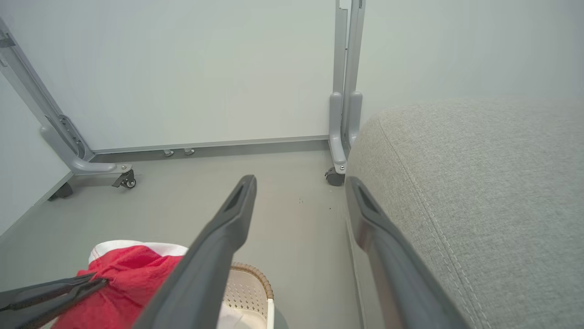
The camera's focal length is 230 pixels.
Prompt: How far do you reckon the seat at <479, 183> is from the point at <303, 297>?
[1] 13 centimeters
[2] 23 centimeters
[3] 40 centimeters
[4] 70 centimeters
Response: [3]

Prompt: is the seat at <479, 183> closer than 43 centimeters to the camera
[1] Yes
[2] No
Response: [1]

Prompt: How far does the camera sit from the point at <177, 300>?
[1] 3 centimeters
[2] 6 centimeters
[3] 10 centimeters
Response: [2]

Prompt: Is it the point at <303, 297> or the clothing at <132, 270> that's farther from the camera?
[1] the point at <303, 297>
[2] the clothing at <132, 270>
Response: [1]

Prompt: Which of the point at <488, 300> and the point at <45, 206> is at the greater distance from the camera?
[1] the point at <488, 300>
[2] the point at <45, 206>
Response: [2]

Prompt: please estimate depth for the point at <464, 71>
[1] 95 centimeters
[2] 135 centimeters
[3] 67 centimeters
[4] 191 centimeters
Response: [3]

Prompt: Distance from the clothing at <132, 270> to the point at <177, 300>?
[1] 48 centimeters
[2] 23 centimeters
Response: [2]

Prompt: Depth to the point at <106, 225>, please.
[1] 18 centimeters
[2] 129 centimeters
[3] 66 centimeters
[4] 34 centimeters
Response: [3]

